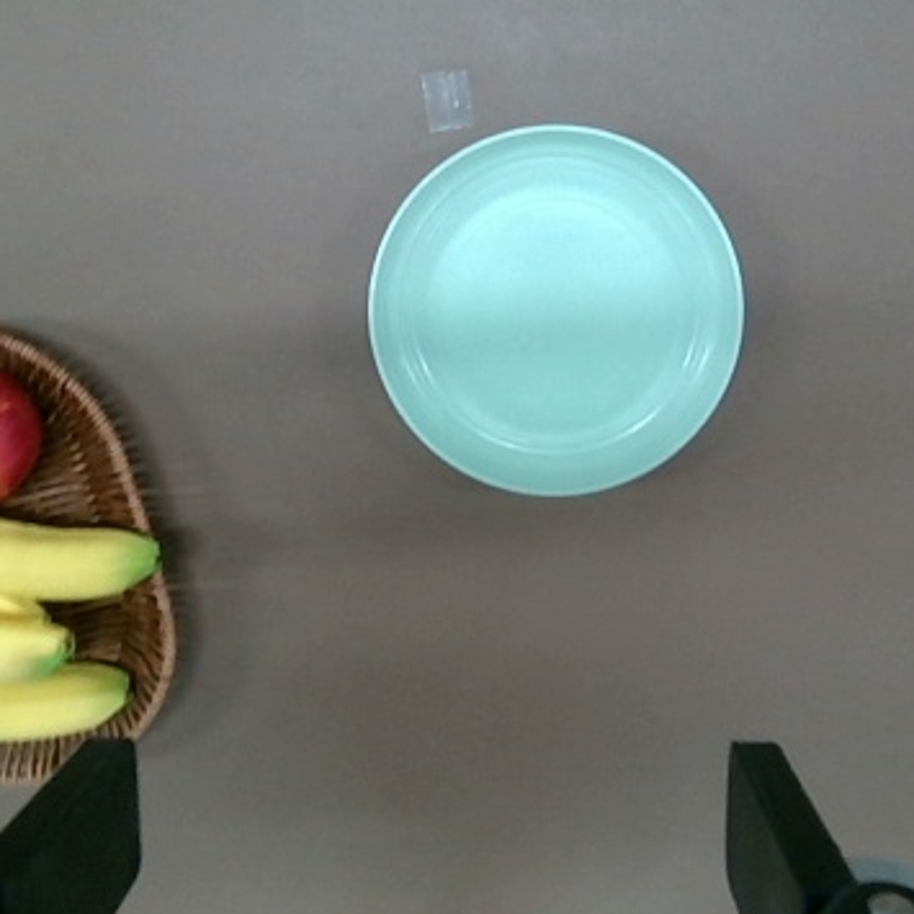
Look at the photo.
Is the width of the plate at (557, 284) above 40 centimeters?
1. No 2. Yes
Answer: 1
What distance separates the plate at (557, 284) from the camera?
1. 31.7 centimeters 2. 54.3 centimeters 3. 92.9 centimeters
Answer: 2
